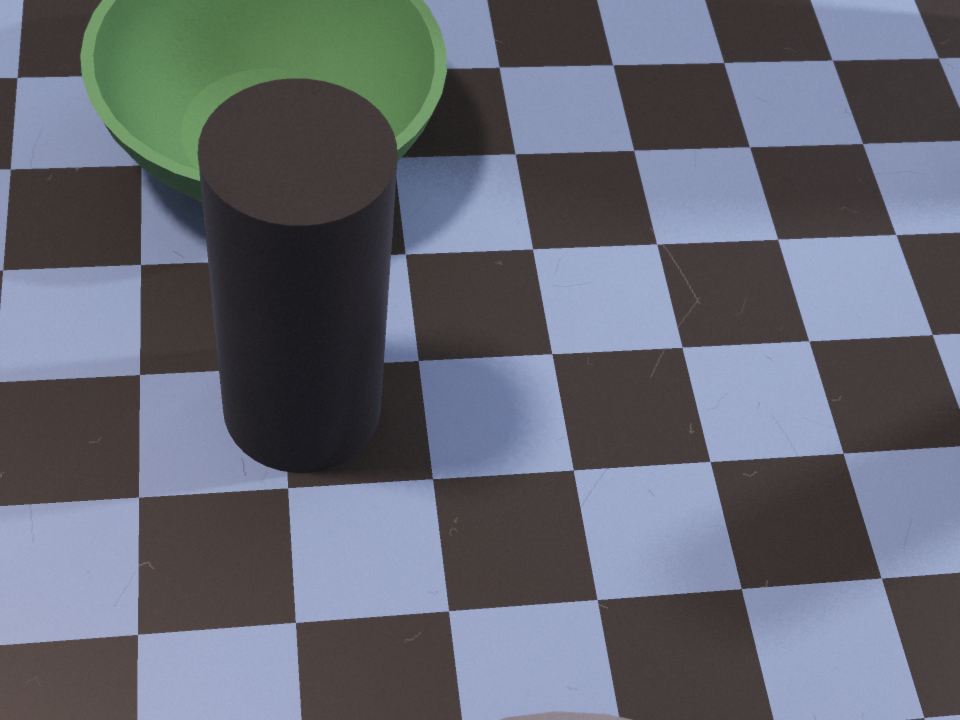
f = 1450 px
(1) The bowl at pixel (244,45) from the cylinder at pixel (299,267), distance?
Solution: Approx. 145 millimeters.
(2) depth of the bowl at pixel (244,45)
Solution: Approx. 391 millimeters.
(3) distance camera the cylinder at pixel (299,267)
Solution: Approx. 266 millimeters.
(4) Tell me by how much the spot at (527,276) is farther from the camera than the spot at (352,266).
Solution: Approx. 93 millimeters.
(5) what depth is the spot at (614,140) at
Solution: Approx. 394 millimeters.
